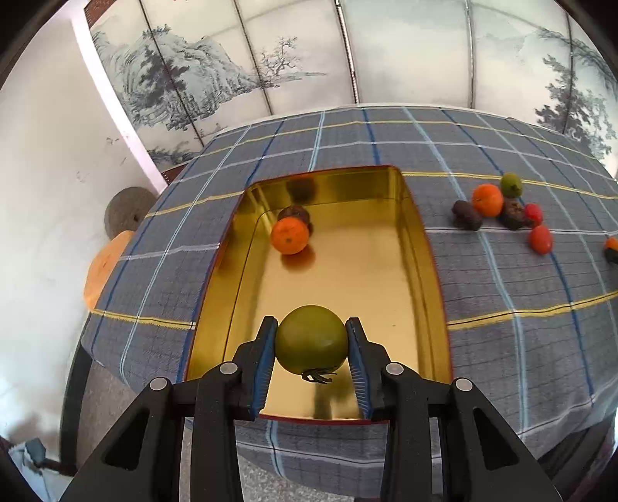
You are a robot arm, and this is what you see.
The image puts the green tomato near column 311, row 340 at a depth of 10.1 cm.
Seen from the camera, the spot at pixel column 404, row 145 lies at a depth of 34.8 cm.
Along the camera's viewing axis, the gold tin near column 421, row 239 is 17.8 cm out.
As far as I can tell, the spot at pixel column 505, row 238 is 20.1 cm from the camera.
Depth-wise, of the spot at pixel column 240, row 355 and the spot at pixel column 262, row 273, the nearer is the spot at pixel column 240, row 355.
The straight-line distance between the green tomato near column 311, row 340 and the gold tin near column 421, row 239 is 12.9 cm.
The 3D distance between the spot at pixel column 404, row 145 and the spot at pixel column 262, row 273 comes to 31.5 cm.
